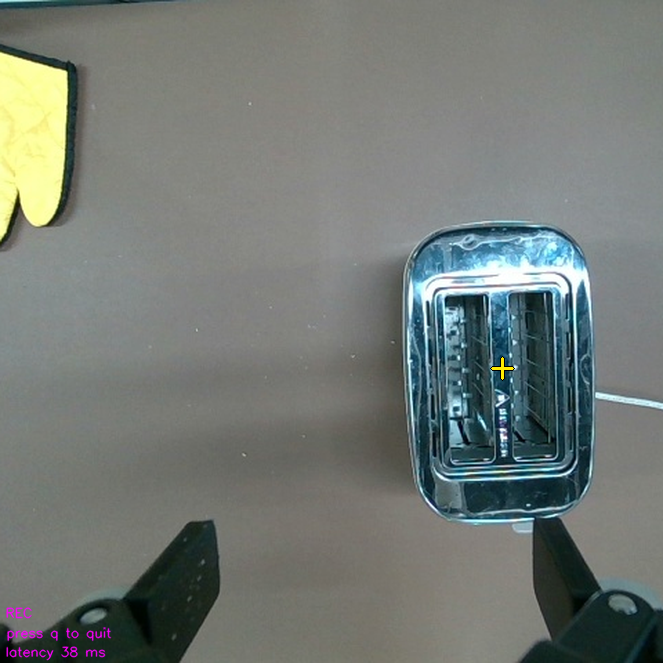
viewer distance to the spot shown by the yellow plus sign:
43.7cm
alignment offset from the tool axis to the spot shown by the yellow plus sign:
Right 8.8cm, up 0.0cm
